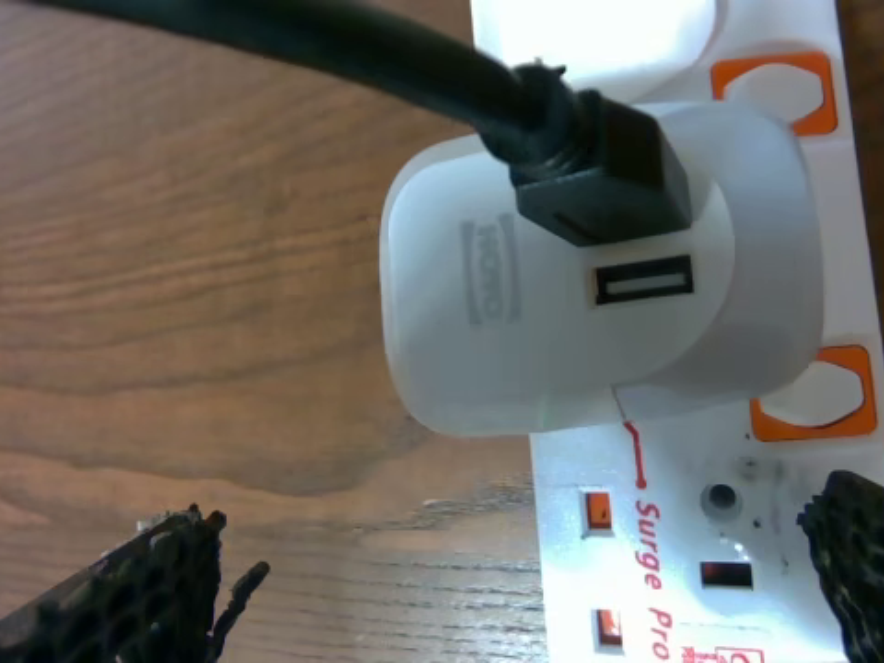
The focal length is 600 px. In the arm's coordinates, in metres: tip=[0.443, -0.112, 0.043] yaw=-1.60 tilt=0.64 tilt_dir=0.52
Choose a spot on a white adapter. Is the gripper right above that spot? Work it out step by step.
White adapter: pixel (549, 334)
Going straight down, the gripper lands at: (540, 516)
Gap right in the image ≈ 0.013 m
Gap up in the image ≈ 0.033 m
Image right, in the arm's axes = (cos(yaw), sin(yaw)) = (cos(-1.60), sin(-1.60)) = (-0.029, -1.000)
Image up, in the arm's axes = (-sin(yaw), cos(yaw)) = (1.000, -0.029)
Move = gap right · image right + gap up · image up = 0.013 · (-0.029, -1.000) + 0.033 · (1.000, -0.029) = (0.033, -0.014) m
Target = tip + move = (0.443, -0.112) + (0.033, -0.014) = (0.476, -0.126) m
Distance to move = √(0.033² + (-0.014)²) = 0.036 m
Lined up (within 0.02 m)? 0.036 ≥ 0.02, so no
